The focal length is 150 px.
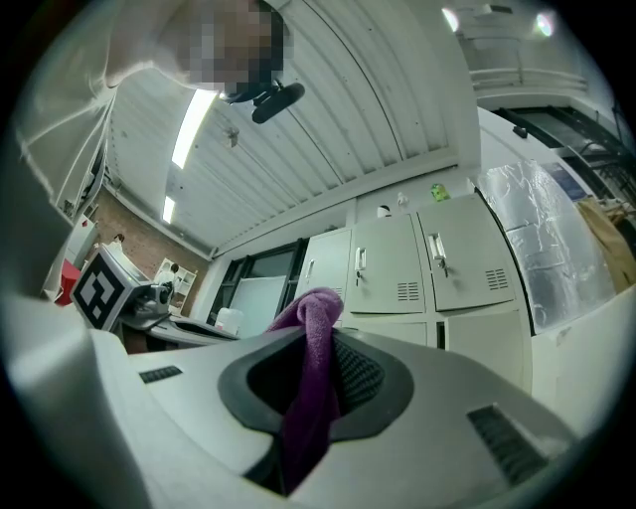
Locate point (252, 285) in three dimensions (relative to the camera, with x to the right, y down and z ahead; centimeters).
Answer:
(-119.4, 62.8, 258.1)

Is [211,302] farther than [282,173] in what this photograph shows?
Yes

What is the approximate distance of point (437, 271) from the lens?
1.318 ft

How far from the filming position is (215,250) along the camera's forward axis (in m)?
3.99

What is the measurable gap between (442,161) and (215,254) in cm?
519.8

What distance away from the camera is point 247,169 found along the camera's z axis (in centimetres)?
169.9

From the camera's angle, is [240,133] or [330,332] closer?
[330,332]

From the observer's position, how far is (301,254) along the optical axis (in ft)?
7.19

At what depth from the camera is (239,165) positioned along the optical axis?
5.418 feet

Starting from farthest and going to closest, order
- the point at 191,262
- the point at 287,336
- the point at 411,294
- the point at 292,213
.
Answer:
1. the point at 191,262
2. the point at 292,213
3. the point at 411,294
4. the point at 287,336

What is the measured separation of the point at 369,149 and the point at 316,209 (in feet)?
2.92

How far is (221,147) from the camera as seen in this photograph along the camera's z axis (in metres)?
1.43

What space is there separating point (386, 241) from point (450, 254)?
250 millimetres

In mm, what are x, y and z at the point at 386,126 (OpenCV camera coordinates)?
(610, -1126, 1061)

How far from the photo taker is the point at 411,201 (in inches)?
44.93

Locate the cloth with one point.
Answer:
(309,383)

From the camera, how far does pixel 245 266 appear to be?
10.337ft

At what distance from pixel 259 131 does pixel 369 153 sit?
116.0 centimetres
